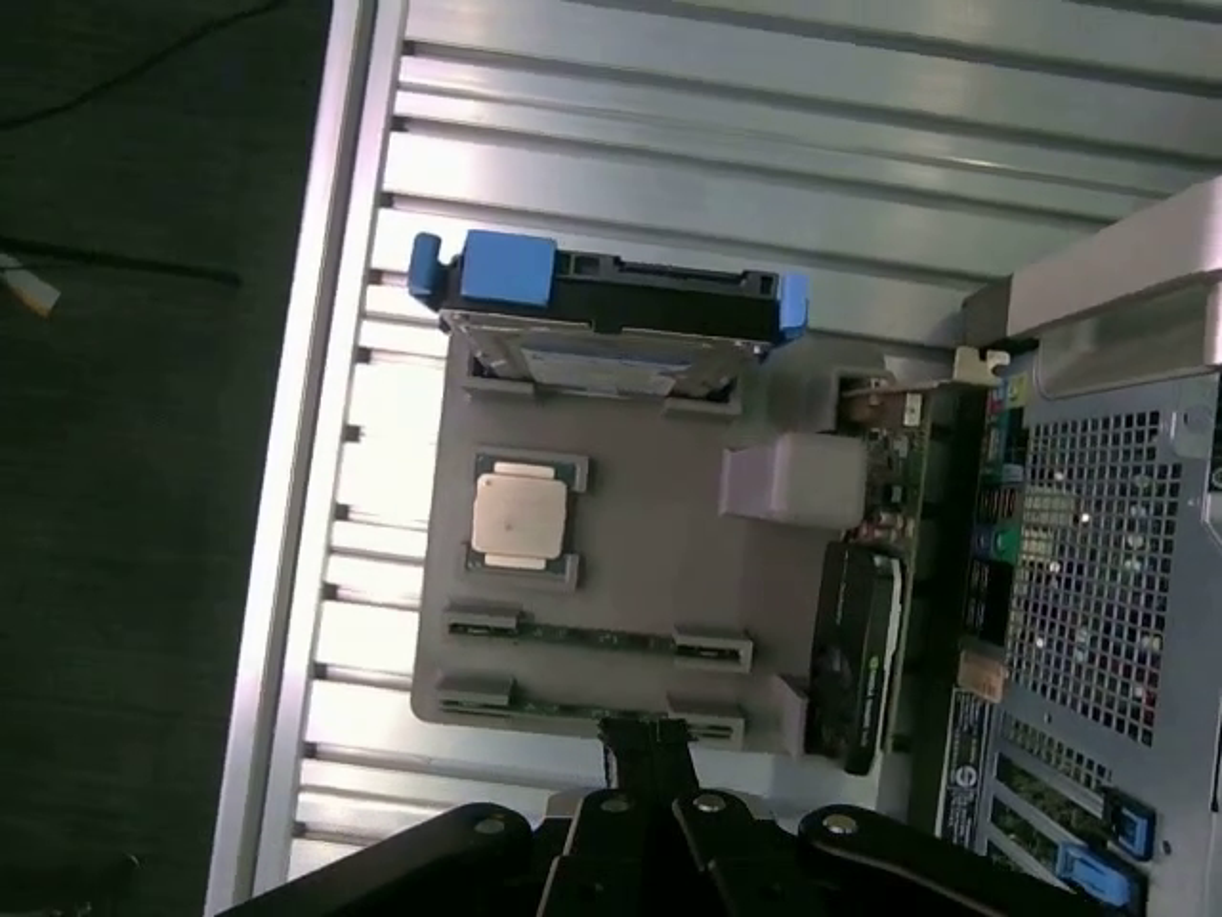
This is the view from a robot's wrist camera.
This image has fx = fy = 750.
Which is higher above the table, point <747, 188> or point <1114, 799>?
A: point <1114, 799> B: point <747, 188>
A
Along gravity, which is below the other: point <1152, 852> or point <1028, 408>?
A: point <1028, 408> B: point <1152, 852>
A
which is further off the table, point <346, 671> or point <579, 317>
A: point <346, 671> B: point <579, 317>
B
